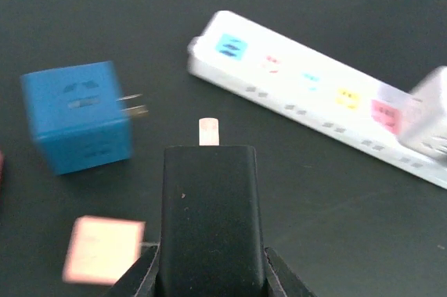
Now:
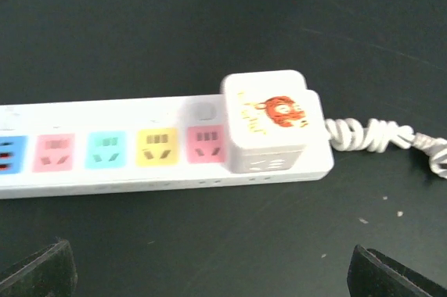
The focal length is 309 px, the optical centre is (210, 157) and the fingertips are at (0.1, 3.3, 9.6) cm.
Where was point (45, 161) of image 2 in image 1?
[259, 65]
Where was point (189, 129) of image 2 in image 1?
[374, 101]
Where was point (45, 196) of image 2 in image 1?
[235, 93]
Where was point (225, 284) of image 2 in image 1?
[357, 224]
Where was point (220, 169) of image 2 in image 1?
[390, 137]
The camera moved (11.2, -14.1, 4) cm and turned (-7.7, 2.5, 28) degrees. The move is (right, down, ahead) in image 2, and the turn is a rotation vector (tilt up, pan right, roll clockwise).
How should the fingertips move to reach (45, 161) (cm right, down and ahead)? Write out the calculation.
Match in image 1: (259, 65)
Lens distortion: small
Corrected for the turn = (259, 65) rotated by (7.7, -2.5, -28) degrees = (186, 10)
Parallax in y = 10 - 161 = -151 px
Pixels from centre = 10 - 157 = -147 px
Depth = (focal length × move down - pixels from centre × move ahead) / parallax = (309 × (-14.1) - (-147) × 4) / (-151) = (-4356.9 - (-588)) / (-151) = -3768.9 / (-151) = 25.0 cm
Right of the camera ≈ -13.5 cm
Down from the camera ≈ 0.3 cm
From the fingertips = (right, down, depth) - fingertips = (-13.5, 0.3, 25.0) - (0.1, 3.3, 9.6) = (-13.6, -3.0, 15.4) cm
Between the fingers? no
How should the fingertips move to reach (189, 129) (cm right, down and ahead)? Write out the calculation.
Match in image 1: (374, 101)
Lens distortion: small
Corrected for the turn = (374, 101) rotated by (7.7, -2.5, -28) degrees = (309, -11)
Parallax in y = -11 - 129 = -140 px
Pixels from centre = -11 - 157 = -168 px
Depth = (focal length × move down - pixels from centre × move ahead) / parallax = (309 × (-14.1) - (-168) × 4) / (-140) = (-4356.9 - (-672)) / (-140) = -3684.9 / (-140) = 26.3 cm
Right of the camera = (x - centre x) × depth / focal length = (189 - 210) × 26.3 / 309 = -1.8 cm
Down from the camera = (y - centre y) × depth / focal length = (129 - 157) × 26.3 / 309 = -2.4 cm
From the fingertips = (right, down, depth) - fingertips = (-1.8, -2.4, 26.3) - (0.1, 3.3, 9.6) = (-1.9, -5.7, 16.7) cm
Between the fingers? no
